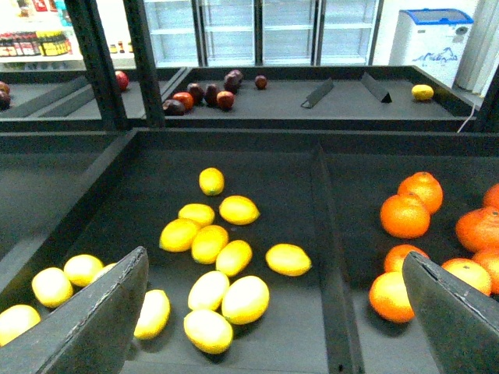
lateral gap to the small yellow fruit near 207,329 (inches): left: 2.8
vertical aim offset for the small yellow fruit near 207,329, gripper frame (inches): down: 12.8
